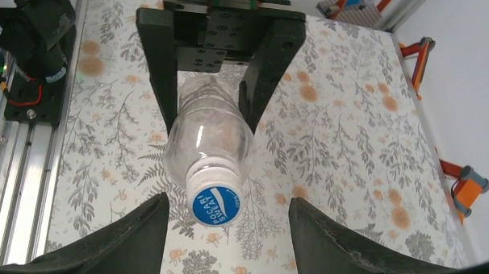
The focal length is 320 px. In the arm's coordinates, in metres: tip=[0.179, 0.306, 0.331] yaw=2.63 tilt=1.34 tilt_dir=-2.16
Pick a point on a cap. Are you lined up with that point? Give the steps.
Cap: pixel (216, 207)
Going straight down, the gripper lands at: (219, 214)
Gap right in the picture ~ -0.002 m
Gap up in the picture ~ 0.003 m
Picture right, in the arm's axes = (cos(yaw), sin(yaw)) = (cos(2.63), sin(2.63)) = (-0.872, 0.490)
Picture up, in the arm's axes = (-sin(yaw), cos(yaw)) = (-0.490, -0.872)
Move = gap right * picture right + gap up * picture up = -0.002 * (-0.872, 0.490) + 0.003 * (-0.490, -0.872) = (0.000, -0.004) m
Target = tip + move = (0.179, 0.306) + (0.000, -0.004) = (0.179, 0.302) m
Distance to move = sqrt(0.000**2 + (-0.004)**2) = 0.004 m
Lined up (within 0.02 m)? 0.004 < 0.02, so yes
